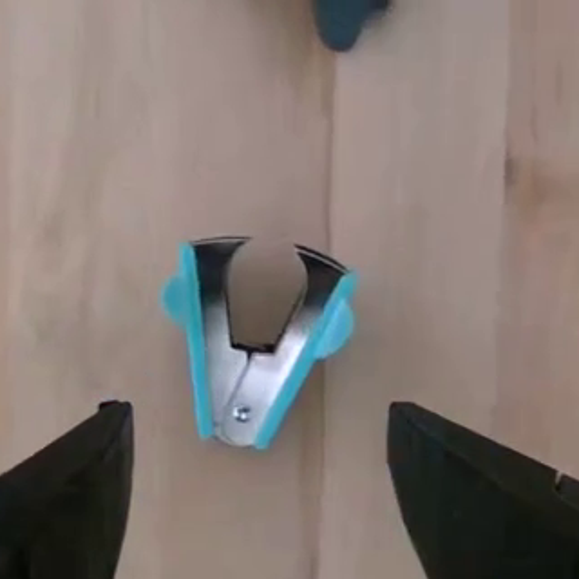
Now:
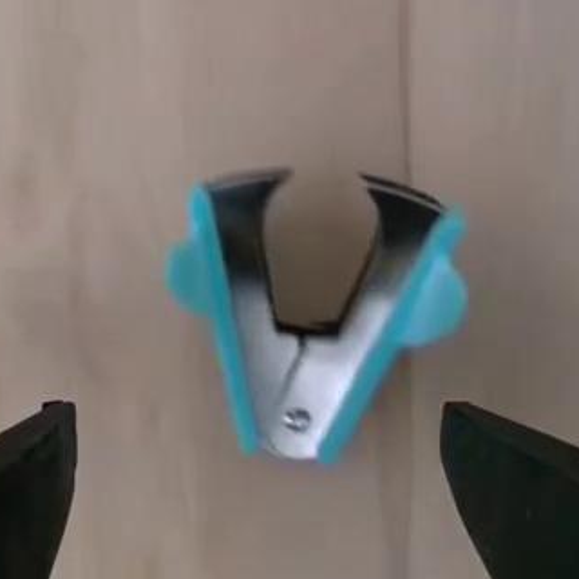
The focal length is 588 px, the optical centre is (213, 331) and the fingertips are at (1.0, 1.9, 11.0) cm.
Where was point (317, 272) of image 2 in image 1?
[260, 310]
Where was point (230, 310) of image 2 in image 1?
[202, 330]
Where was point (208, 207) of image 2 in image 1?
[193, 256]
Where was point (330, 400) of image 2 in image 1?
[266, 399]
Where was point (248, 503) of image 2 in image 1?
[201, 483]
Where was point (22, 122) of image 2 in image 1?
[58, 188]
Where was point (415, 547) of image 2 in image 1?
[324, 519]
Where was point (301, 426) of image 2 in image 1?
[245, 419]
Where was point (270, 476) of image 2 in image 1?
[218, 460]
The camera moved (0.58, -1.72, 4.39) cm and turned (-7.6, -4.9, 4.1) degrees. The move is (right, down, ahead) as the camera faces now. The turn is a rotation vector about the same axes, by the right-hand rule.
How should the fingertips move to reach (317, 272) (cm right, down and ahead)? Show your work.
Same point in image 1: (260, 310)
Lens distortion: small
Corrected for the turn = (260, 310) rotated by (7.6, 4.9, -4.1) degrees = (308, 225)
Shift in y = 225 - 272 = -47 px
Pixels from centre = 225 - 331 = -106 px
Depth = (focal length * move down - pixels from centre * move ahead) / shift = (588 * (-1.72) - (-106) * 4.39) / (-47) = (-1011.36 - (-465.34)) / (-47) = -546.02 / (-47) = 11.6 cm
Right of the camera = (x - centre x) * depth / focal length = (317 - 213) * 11.6 / 588 = 2.1 cm
Down from the camera = (y - centre y) * depth / focal length = (272 - 331) * 11.6 / 588 = -1.2 cm
From the fingertips = (right, down, depth) - fingertips = (2.1, -1.2, 11.6) - (1.0, 1.9, 11.0) = (1.1, -3.1, 0.6) cm
Between the fingers? no
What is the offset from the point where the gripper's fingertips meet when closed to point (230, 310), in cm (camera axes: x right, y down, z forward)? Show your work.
Same point in image 1: (202, 330)
Lens distortion: small
Corrected for the turn = (202, 330) rotated by (7.6, 4.9, -4.1) degrees = (250, 250)
Shift in y = 250 - 310 = -60 px
Pixels from centre = 250 - 331 = -81 px
Depth = (focal length * move down - pixels from centre * move ahead) / shift = (588 * (-1.72) - (-81) * 4.39) / (-60) = (-1011.36 - (-355.59)) / (-60) = -655.77 / (-60) = 10.9 cm
Right of the camera = (x - centre x) * depth / focal length = (230 - 213) * 10.9 / 588 = 0.3 cm
Down from the camera = (y - centre y) * depth / focal length = (310 - 331) * 10.9 / 588 = -0.4 cm
From the fingertips = (right, down, depth) - fingertips = (0.3, -0.4, 10.9) - (1.0, 1.9, 11.0) = (-0.7, -2.3, -0.1) cm
Between the fingers? no
